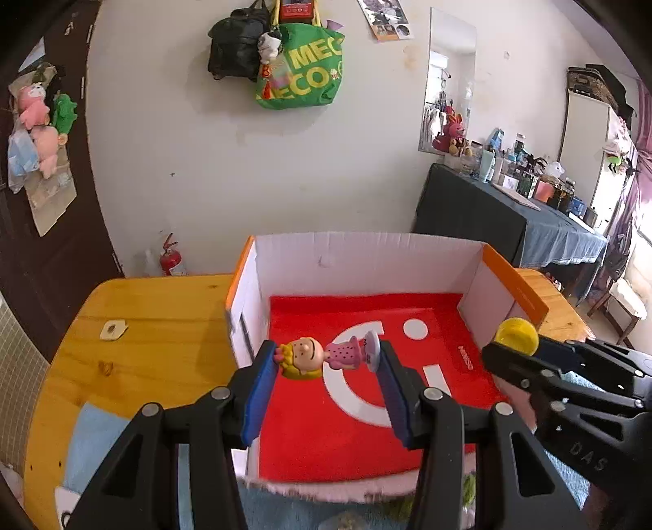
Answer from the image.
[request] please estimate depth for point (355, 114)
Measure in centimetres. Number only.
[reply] 93.9
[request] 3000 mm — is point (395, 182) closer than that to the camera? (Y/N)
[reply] Y.
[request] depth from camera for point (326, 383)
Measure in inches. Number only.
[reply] 9.2
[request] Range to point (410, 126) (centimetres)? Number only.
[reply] 99.9
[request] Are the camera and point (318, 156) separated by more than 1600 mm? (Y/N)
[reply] N.
